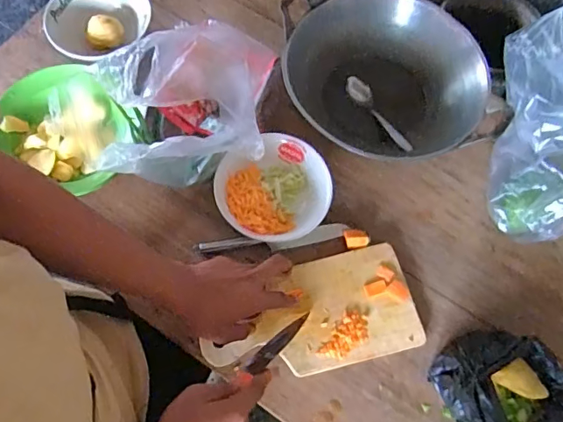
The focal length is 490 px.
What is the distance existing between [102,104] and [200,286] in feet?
1.207

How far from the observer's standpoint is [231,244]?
68.5cm

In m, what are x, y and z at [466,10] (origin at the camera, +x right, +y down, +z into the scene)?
(0.604, -0.660, 1.654)

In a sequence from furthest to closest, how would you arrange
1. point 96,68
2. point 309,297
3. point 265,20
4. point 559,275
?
1. point 265,20
2. point 559,275
3. point 309,297
4. point 96,68

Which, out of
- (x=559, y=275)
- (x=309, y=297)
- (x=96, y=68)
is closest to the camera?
(x=96, y=68)

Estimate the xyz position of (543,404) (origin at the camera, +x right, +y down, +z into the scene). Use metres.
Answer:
(0.313, 0.233, 0.609)

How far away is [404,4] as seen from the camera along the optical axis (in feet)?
2.461

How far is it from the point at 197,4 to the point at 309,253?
507 millimetres

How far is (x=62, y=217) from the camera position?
0.440m

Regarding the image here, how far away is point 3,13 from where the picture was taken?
1.911 metres

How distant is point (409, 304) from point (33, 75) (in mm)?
640

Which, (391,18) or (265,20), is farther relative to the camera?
(265,20)

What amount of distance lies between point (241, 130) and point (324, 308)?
25.9cm

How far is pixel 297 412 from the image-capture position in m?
0.623

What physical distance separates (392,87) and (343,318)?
36.5 cm

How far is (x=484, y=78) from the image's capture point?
0.688m

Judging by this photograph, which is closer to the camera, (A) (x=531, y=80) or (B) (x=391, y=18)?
(A) (x=531, y=80)

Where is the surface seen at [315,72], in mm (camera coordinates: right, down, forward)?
(54, -223, 793)

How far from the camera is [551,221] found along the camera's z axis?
660mm

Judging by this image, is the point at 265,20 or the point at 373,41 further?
the point at 265,20

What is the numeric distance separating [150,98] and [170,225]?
0.216m

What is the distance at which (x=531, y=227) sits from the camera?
2.235 ft

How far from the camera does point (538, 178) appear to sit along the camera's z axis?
0.670m
